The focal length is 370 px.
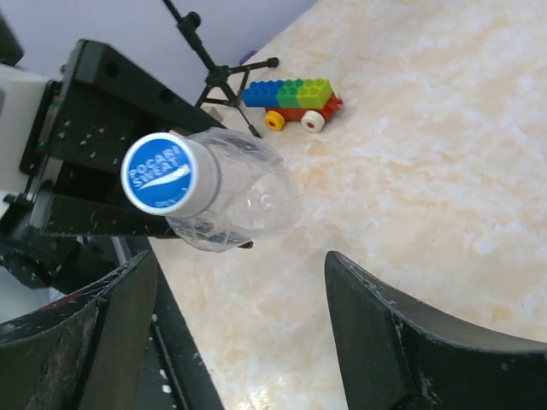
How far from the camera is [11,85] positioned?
161mm

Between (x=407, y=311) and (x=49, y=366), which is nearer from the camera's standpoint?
(x=49, y=366)

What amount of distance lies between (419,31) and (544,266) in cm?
36.7

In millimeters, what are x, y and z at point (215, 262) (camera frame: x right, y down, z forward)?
(-66, 65, 416)

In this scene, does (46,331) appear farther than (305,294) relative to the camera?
No

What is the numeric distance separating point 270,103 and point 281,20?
364 millimetres

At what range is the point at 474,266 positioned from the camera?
29.1cm

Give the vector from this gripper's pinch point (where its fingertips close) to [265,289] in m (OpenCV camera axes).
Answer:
(0.004, 0.062, 0.216)

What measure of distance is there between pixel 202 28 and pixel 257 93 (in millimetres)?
285

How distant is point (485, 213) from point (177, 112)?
0.853ft

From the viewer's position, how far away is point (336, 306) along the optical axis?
0.132 metres

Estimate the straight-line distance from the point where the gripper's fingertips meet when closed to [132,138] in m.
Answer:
0.116

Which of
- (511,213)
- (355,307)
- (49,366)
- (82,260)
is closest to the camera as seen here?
(49,366)

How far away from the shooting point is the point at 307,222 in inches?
15.45

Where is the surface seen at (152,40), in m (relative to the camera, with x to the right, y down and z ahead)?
(-0.218, -0.296, 0.652)

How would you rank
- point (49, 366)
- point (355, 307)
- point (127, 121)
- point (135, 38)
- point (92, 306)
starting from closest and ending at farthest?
point (49, 366) → point (92, 306) → point (355, 307) → point (127, 121) → point (135, 38)

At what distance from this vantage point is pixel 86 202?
7.23 inches

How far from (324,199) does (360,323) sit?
0.987ft

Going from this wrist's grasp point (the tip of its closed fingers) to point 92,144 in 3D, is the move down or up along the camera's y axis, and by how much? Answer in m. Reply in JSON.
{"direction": "up", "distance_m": 0.054}

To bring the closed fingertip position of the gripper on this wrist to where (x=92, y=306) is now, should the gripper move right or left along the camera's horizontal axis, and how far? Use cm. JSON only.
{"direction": "left", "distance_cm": 3.1}

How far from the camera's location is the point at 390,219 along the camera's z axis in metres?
0.350

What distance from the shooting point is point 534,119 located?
0.348 meters

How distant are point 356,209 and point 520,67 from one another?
22.5cm

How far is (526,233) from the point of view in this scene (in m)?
0.289

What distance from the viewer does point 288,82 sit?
0.478m

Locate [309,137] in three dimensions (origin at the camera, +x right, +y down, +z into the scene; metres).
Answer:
(0.045, -0.087, 0.476)

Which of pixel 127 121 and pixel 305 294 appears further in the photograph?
pixel 305 294
